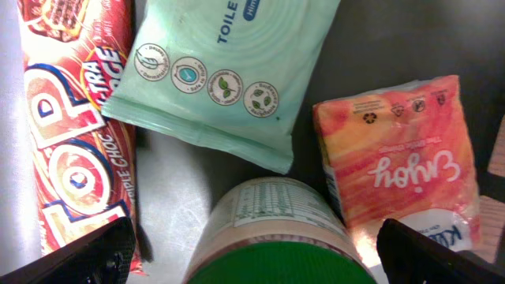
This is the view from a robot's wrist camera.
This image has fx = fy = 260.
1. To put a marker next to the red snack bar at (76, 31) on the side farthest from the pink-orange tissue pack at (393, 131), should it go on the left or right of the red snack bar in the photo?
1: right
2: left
2
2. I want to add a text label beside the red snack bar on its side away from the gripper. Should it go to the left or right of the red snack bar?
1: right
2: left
2
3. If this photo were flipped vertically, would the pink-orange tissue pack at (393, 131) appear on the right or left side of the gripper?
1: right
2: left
1
